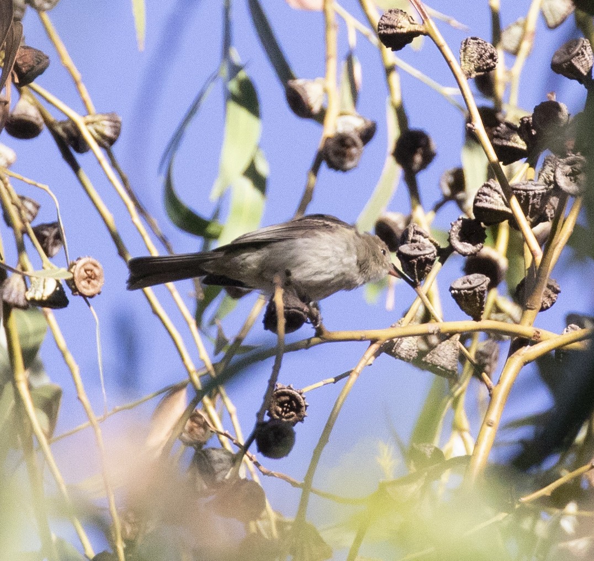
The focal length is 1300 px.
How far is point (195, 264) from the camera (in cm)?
62.3
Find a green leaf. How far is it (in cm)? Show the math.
Position in the image: (385, 177)
Edge pixels: (368, 231), (388, 99)
Apparent size = sqrt((388 - 368)^2 + (231 - 99)^2) = 134 px
Actual size ≈ 6.1 cm
Distance = focal length * actual size / apparent size = 1300 * 6.1 / 134 = 59.2 cm
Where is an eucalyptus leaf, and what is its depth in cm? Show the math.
Position in the image: (237, 133)
Edge pixels: (217, 198), (244, 71)
Apparent size = sqrt((244 - 217)^2 + (198 - 71)^2) = 130 px
Actual size ≈ 6.1 cm
Distance = focal length * actual size / apparent size = 1300 * 6.1 / 130 = 61.0 cm
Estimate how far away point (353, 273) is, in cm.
64.9
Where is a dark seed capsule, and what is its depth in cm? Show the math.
Position in the image: (398, 29)
Edge pixels: (377, 26), (425, 32)
Apparent size = sqrt((425 - 377)^2 + (32 - 26)^2) = 48 px
Actual size ≈ 1.7 cm
Distance = focal length * actual size / apparent size = 1300 * 1.7 / 48 = 46.0 cm
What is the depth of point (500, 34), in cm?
55.4
